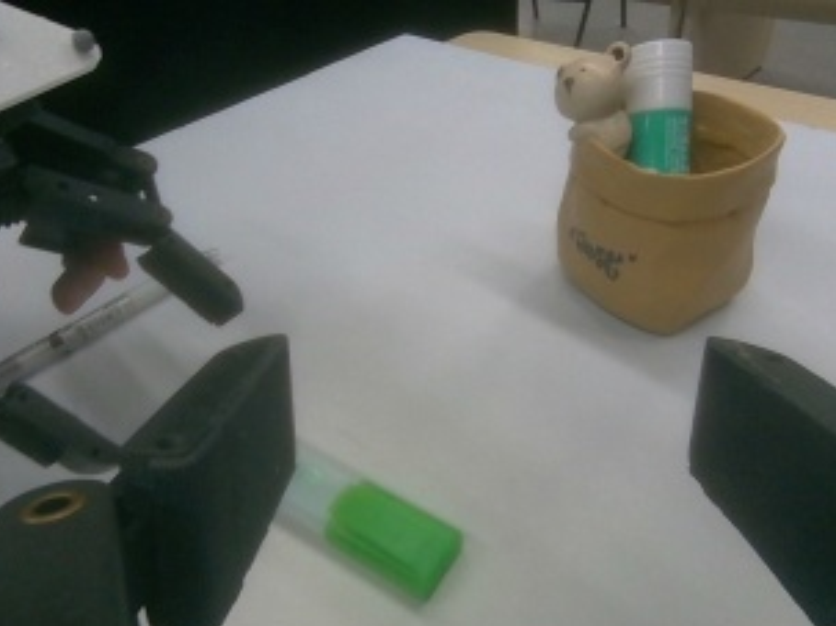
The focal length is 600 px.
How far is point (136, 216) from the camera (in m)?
0.22
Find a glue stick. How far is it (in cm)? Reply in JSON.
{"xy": [655, 73], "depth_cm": 22.9}
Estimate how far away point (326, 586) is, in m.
0.20
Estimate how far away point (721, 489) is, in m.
0.09
